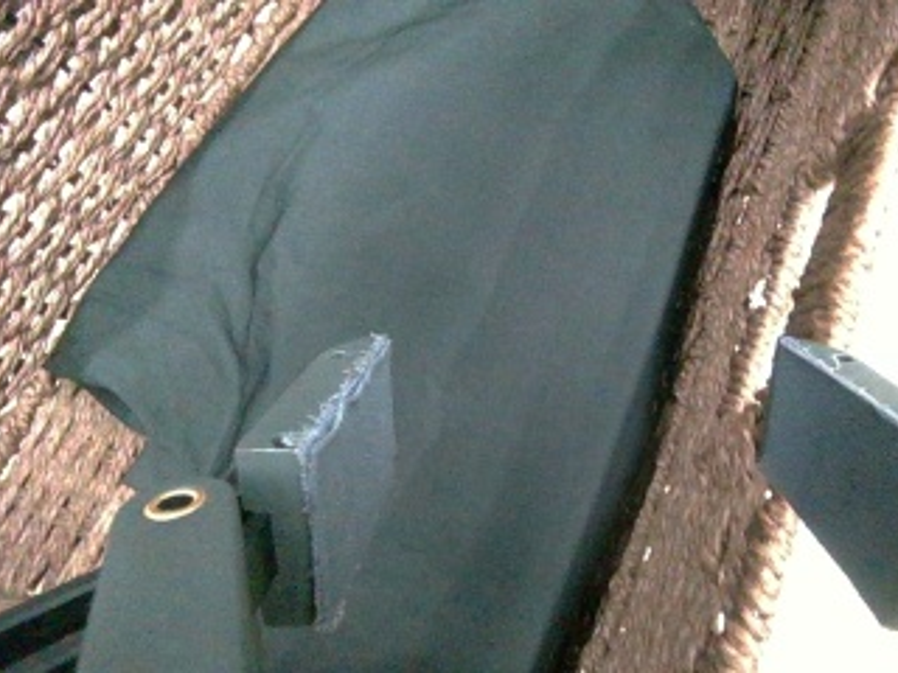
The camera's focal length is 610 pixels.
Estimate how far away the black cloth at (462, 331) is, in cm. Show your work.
Physical size ≈ 21.6 cm
Endpoints: (124, 247), (657, 380)
Size in the image = √((657 - 124)² + (380 - 247)²) = 549 px
Depth = focal length × physical size / size in the image = 610 × 21.6 / 549 = 24.0 cm
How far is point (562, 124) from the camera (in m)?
0.229
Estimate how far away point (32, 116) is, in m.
0.205
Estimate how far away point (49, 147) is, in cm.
21.5
